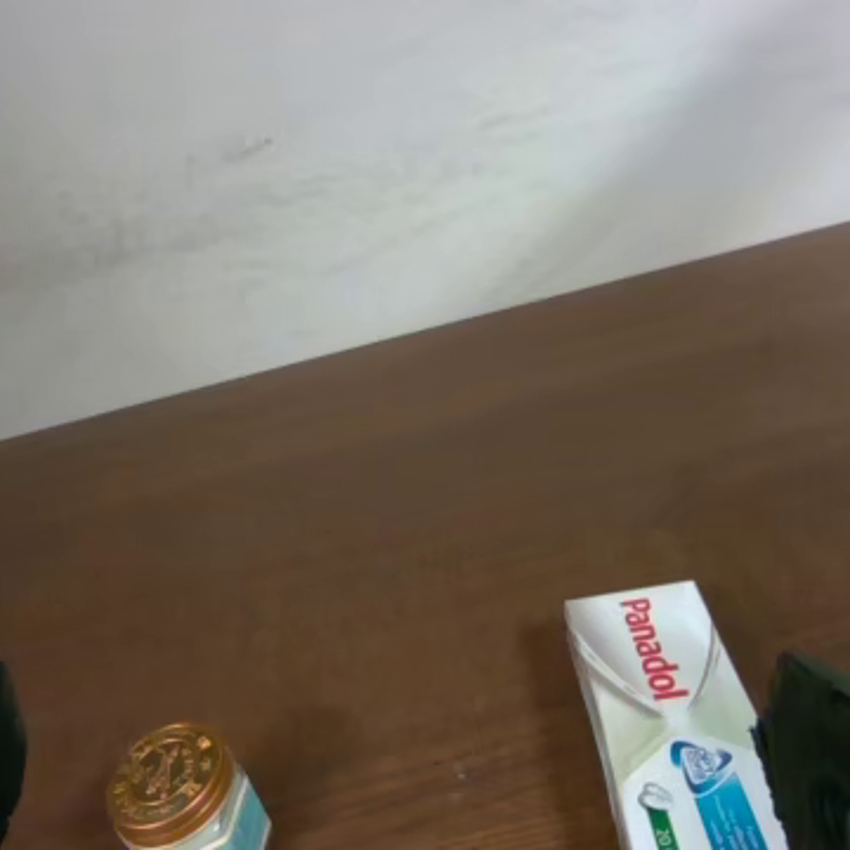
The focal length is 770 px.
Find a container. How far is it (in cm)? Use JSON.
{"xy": [185, 803], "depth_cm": 23.0}
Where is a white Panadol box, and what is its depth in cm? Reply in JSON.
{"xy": [667, 700], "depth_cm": 25.0}
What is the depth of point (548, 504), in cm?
40.2
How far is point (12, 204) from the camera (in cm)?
56.6
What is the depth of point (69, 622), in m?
0.41
